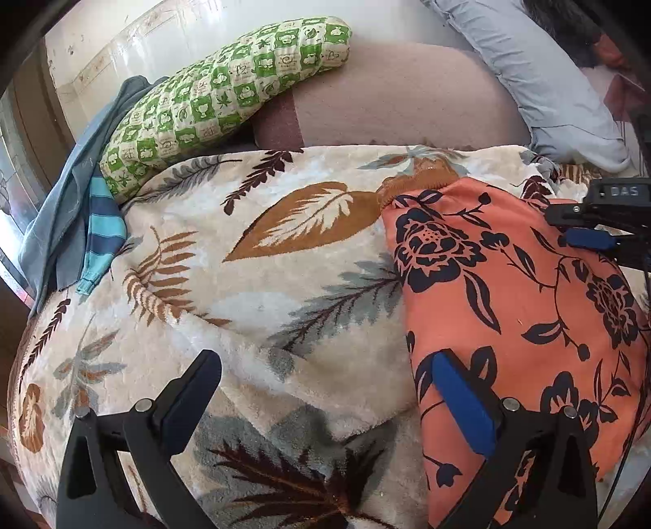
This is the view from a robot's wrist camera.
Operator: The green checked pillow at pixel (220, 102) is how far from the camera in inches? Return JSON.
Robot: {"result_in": 11.5}
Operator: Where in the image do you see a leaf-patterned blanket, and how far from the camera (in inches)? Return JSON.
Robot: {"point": [252, 277], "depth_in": 8.5}
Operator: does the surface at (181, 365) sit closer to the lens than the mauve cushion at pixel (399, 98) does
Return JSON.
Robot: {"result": true}
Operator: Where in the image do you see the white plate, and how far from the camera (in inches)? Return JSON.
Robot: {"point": null, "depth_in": null}
